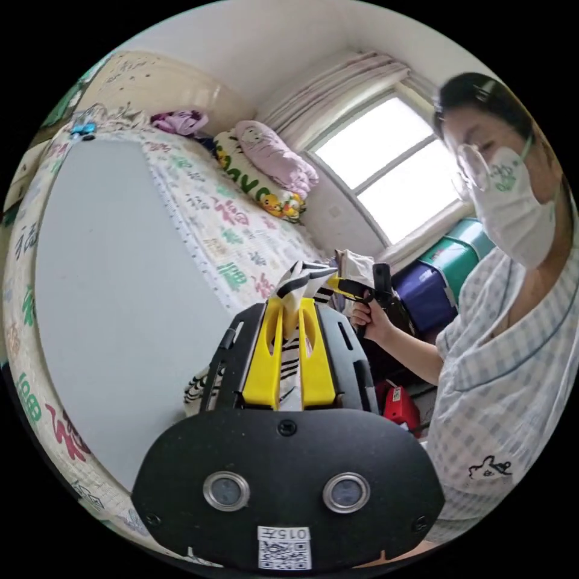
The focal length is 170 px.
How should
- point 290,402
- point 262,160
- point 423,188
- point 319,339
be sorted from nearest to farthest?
1. point 319,339
2. point 290,402
3. point 262,160
4. point 423,188

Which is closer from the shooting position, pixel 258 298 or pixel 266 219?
pixel 258 298

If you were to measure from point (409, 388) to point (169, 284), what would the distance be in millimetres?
1649

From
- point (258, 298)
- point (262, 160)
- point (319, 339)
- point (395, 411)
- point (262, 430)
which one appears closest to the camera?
point (262, 430)

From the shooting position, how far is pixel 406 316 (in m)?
1.001

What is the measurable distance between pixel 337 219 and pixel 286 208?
591 millimetres

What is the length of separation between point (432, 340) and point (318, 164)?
1.869m

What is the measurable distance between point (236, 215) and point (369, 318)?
752 millimetres

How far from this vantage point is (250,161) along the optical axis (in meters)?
1.005

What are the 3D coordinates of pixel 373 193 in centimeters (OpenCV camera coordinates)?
(83.4, -104.9, 145.5)

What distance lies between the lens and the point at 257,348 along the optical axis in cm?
8.2

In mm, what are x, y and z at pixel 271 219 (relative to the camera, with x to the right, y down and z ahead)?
(-144, -517, 1092)

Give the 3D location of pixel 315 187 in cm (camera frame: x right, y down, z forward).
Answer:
(22.0, -104.5, 145.0)

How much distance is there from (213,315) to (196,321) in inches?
1.99

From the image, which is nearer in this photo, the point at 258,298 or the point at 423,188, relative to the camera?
the point at 258,298

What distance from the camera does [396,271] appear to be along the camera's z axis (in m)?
1.256

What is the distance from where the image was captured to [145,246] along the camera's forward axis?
328 mm

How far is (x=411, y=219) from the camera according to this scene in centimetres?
138.3

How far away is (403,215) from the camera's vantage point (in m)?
1.405

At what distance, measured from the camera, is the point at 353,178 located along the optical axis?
4.848 feet

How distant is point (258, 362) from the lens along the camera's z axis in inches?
2.94

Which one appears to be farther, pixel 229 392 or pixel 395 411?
pixel 395 411

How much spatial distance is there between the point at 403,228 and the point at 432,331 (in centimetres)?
106.1
